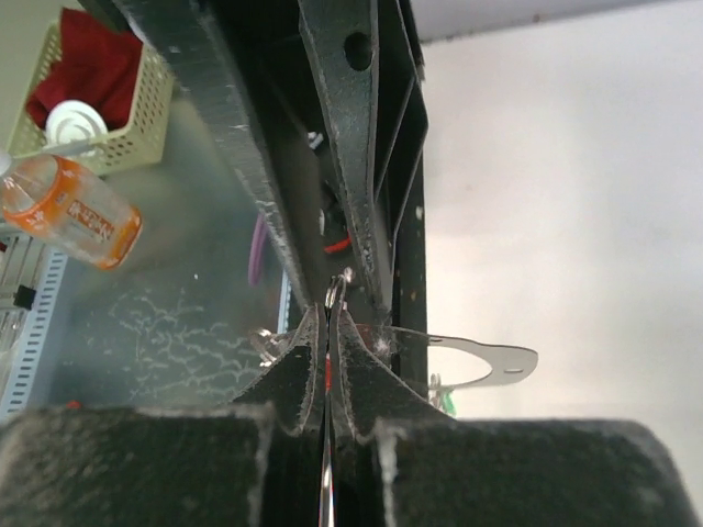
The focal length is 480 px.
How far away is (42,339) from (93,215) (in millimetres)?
198

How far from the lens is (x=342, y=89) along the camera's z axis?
0.411 ft

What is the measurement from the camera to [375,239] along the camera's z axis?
0.14m

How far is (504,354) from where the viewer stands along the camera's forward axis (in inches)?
18.45

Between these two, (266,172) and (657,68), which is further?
(657,68)

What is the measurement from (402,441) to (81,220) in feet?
1.97

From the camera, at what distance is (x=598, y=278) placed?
1.558 feet

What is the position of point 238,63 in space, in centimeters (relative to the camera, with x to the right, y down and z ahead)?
(-3.1, -5.5, 12.8)

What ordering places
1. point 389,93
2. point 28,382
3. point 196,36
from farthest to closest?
point 28,382
point 389,93
point 196,36

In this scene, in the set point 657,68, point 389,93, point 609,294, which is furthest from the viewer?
point 657,68

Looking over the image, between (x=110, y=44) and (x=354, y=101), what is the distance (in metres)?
0.76

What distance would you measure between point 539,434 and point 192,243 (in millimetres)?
617

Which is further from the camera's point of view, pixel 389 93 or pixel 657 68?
pixel 657 68

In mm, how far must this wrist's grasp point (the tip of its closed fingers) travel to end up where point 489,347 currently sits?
352

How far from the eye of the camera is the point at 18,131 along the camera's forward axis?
664mm

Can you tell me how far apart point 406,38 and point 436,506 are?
147mm

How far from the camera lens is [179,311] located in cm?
57.2

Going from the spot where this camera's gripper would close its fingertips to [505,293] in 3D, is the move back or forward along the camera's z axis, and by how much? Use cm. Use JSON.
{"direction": "forward", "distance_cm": 34.2}

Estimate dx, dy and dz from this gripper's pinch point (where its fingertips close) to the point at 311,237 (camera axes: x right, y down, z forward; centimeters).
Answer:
(-0.6, -2.6, 1.2)

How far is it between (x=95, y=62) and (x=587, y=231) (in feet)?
2.40

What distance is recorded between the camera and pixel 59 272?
2.117 ft

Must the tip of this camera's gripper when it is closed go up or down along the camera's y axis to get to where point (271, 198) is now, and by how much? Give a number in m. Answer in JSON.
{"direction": "up", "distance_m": 0.037}

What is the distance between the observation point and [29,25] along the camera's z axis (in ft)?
3.25

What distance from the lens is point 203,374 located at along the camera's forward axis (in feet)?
1.74

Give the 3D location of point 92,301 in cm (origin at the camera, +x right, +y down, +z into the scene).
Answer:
(-34.3, 5.0, 61.1)

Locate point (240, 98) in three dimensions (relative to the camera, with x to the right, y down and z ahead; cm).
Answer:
(-3.1, -4.6, 13.0)

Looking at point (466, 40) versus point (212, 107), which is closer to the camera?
point (212, 107)
